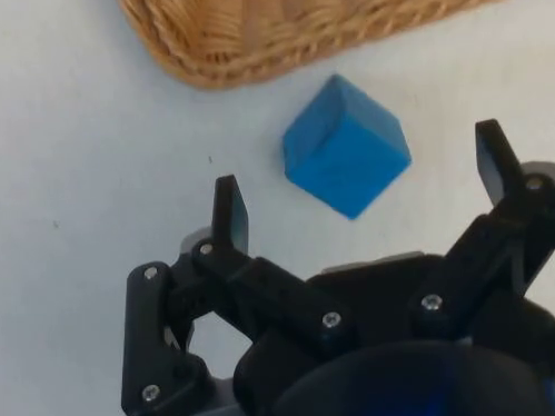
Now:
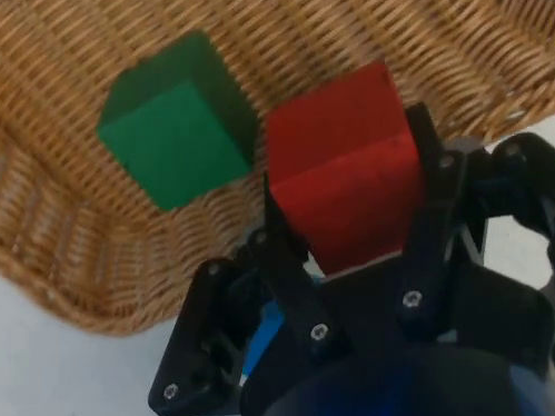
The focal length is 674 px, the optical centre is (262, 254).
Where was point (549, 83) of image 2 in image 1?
out of view
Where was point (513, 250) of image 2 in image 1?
out of view
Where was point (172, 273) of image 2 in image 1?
[285, 27]
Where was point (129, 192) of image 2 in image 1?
out of view
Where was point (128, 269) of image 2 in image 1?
[225, 20]
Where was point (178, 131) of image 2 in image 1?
out of view
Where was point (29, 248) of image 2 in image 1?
out of view
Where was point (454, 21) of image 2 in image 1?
out of view
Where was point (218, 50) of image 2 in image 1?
out of view
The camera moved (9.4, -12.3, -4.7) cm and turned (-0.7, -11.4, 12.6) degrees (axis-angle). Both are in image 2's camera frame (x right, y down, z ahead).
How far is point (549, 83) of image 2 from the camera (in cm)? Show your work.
Match in image 1: out of view, so can't triangulate
Depth: about 27.3 cm
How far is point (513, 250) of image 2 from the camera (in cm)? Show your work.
Match in image 1: out of view, so can't triangulate
Depth: about 40.4 cm
